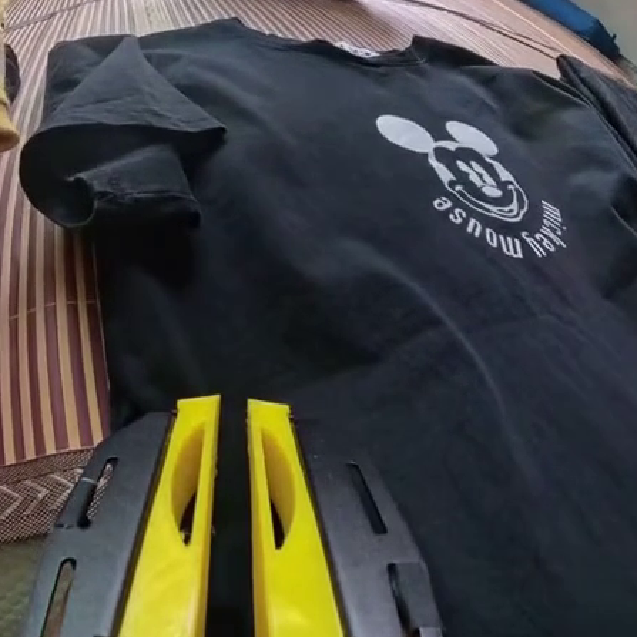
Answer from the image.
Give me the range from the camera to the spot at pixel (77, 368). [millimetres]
190
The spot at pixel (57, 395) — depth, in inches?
7.1
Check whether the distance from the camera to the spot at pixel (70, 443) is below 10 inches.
Yes.
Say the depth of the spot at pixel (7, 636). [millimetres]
129
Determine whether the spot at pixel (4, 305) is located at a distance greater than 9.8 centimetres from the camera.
Yes.
